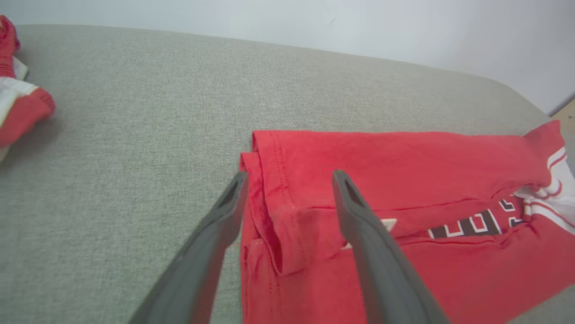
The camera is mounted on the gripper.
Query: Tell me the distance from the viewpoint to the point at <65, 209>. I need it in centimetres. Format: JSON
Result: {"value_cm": 12.5}
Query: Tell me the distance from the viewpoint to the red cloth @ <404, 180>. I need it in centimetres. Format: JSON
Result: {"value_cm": 18.6}
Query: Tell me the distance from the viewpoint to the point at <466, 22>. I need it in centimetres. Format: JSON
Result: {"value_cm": 54.5}
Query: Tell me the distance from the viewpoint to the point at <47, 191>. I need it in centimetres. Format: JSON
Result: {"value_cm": 12.8}
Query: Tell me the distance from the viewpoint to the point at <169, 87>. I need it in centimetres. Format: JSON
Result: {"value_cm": 20.5}
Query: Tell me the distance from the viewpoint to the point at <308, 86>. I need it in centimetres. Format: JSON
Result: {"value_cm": 25.8}
